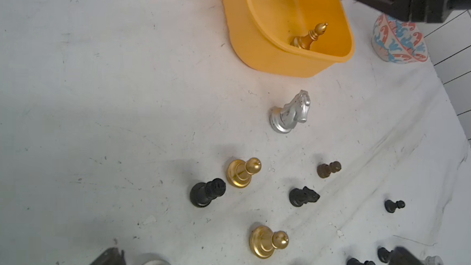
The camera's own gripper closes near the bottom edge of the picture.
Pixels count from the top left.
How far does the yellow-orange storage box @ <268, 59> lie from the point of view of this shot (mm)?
299 millimetres
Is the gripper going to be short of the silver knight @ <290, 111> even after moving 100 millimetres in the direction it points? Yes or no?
yes
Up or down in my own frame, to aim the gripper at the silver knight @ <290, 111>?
down
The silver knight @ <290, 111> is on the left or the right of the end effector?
right
